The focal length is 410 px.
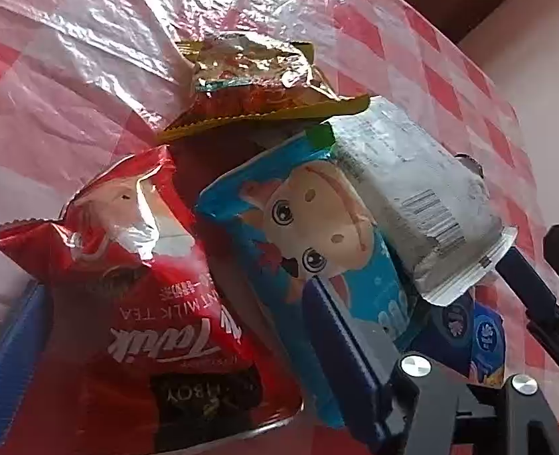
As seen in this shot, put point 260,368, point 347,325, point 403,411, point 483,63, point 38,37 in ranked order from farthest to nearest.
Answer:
point 483,63 > point 38,37 > point 260,368 > point 347,325 > point 403,411

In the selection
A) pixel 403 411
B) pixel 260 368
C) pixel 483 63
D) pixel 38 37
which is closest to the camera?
pixel 403 411

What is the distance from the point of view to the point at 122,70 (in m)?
0.167

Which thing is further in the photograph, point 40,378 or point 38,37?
point 38,37

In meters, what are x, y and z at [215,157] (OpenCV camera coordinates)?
(-0.028, -0.030, 0.175)

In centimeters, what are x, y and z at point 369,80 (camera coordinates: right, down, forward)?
(7.2, -10.7, 29.1)

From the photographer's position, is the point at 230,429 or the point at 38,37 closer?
the point at 230,429

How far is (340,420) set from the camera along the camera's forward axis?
0.148 m

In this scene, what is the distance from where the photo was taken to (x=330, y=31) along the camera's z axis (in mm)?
291

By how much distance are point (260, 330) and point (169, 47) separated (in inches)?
5.62

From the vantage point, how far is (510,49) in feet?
3.913

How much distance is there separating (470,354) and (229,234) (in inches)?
5.89

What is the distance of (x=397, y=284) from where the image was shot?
0.166 metres

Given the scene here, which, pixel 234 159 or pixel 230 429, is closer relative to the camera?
pixel 230 429

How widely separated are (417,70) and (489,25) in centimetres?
136.4

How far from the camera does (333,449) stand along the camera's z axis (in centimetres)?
16.0

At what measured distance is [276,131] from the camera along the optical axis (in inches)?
6.51

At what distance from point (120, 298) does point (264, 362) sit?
50 mm

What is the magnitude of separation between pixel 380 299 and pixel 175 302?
0.087 metres

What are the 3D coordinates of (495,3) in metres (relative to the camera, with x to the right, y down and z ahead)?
(0.926, -0.823, 1.305)

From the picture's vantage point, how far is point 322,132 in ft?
0.561

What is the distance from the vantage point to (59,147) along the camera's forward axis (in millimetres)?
137

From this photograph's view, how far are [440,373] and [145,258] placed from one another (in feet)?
0.251
